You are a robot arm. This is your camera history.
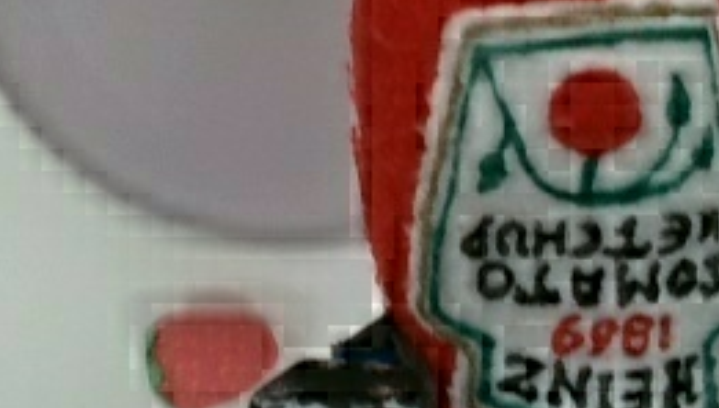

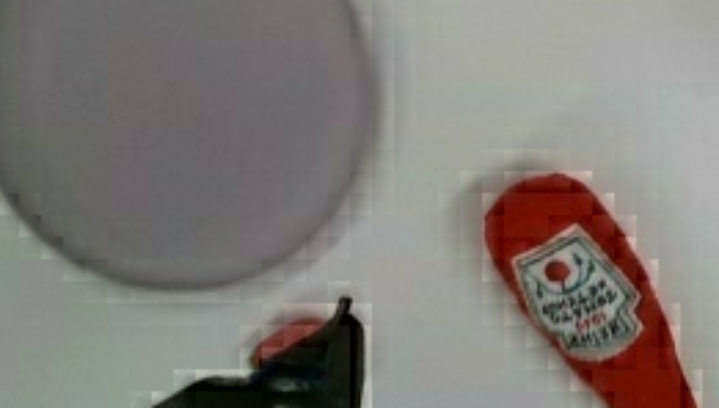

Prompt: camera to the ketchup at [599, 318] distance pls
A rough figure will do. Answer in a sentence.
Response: In camera coordinates, the ketchup at [599, 318] has a depth of 19 inches.

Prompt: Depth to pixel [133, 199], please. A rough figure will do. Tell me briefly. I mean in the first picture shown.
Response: The photo places pixel [133, 199] at a depth of 14 inches.

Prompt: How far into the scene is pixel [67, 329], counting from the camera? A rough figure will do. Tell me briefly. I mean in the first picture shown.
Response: The distance between the lens and pixel [67, 329] is 14 inches.

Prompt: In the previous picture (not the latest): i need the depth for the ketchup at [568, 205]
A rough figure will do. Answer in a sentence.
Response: The distance between the lens and the ketchup at [568, 205] is 6 inches.

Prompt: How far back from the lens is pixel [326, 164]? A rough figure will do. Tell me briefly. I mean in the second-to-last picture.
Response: Pixel [326, 164] sits 14 inches from the camera.

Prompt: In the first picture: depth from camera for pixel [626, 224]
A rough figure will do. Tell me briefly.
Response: The range from the camera to pixel [626, 224] is 6 inches.

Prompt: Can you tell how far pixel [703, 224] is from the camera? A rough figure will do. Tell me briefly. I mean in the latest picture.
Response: Pixel [703, 224] has a depth from the camera of 19 inches.

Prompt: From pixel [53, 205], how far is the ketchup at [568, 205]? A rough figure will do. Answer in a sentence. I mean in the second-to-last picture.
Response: The straight-line distance between pixel [53, 205] and the ketchup at [568, 205] is 10 inches.

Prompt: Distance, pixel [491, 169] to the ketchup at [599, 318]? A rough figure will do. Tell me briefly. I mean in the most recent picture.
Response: Straight-line distance, pixel [491, 169] to the ketchup at [599, 318]: 4 inches.

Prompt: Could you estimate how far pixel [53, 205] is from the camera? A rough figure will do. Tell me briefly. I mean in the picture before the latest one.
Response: The scene depth at pixel [53, 205] is 14 inches.

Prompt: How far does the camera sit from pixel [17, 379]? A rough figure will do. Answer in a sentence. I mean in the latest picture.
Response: The estimated depth of pixel [17, 379] from the camera is 19 inches.

